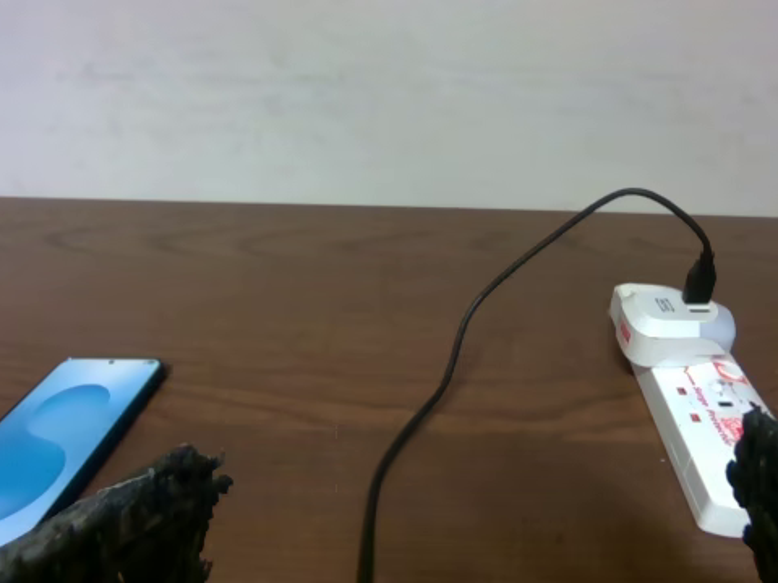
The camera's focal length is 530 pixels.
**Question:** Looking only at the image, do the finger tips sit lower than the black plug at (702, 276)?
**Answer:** Yes.

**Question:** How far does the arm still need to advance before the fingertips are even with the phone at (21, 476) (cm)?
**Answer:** 13.8

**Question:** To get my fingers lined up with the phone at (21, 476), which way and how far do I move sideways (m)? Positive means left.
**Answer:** 0.231

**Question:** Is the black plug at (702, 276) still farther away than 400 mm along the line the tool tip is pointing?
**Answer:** No.

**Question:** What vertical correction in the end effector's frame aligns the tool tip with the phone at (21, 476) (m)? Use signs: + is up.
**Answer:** -0.135

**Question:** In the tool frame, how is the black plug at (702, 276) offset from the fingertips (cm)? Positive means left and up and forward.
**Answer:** (-15.8, -6.1, 23.8)

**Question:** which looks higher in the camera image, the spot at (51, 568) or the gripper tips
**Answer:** The gripper tips.

